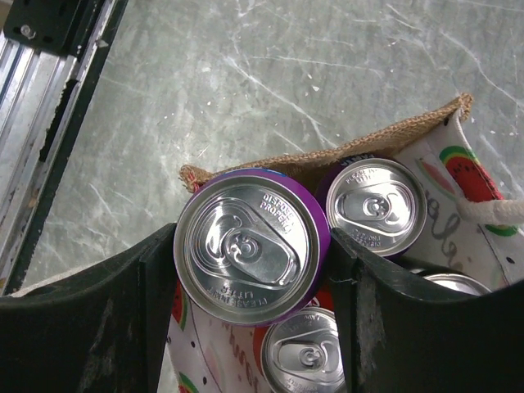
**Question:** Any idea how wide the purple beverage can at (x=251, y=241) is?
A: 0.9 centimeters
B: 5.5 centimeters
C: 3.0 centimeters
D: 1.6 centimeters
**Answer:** B

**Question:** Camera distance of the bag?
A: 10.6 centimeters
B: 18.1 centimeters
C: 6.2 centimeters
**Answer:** B

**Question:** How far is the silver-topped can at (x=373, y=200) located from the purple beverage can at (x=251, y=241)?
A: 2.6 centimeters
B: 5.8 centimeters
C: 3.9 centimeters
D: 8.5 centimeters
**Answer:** D

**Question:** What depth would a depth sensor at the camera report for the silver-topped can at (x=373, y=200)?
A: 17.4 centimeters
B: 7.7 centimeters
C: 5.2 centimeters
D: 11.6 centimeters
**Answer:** A

